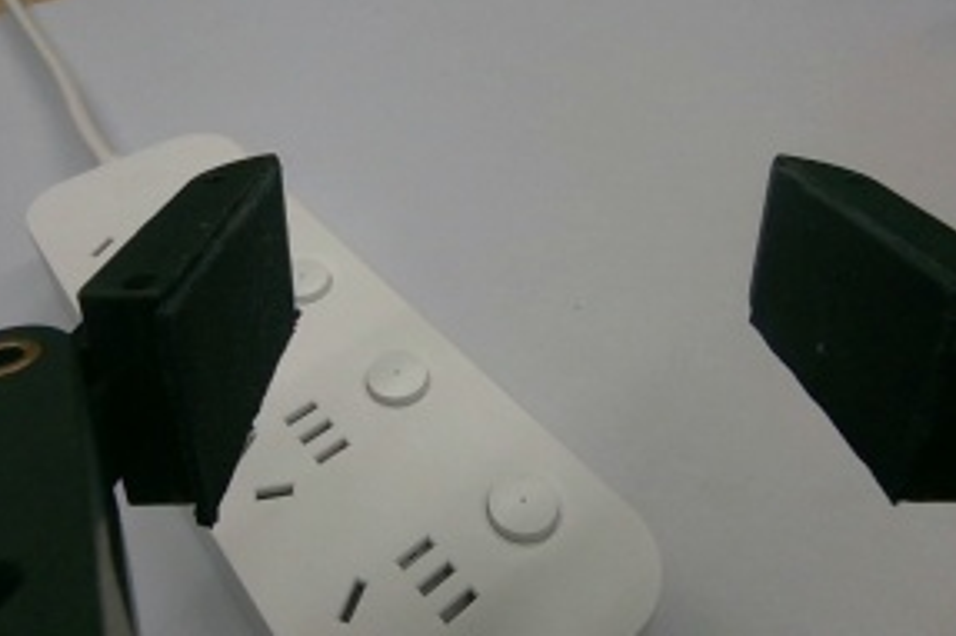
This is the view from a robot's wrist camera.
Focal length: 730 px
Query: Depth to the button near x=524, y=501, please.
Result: about 0.146 m
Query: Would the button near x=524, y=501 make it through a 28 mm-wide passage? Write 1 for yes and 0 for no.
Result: 1
